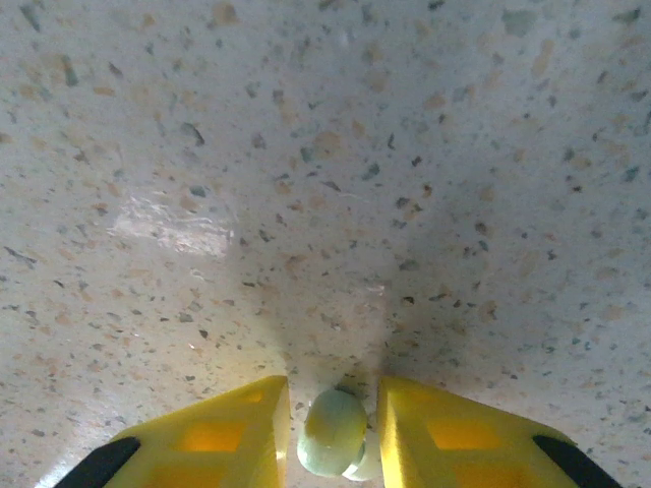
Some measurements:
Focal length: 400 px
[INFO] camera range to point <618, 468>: 10.2 cm
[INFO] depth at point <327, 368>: 9.4 cm
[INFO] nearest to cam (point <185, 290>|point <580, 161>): point <580, 161>
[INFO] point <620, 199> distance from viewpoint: 6.7 cm
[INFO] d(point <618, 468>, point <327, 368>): 8.1 cm
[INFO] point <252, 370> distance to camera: 9.6 cm
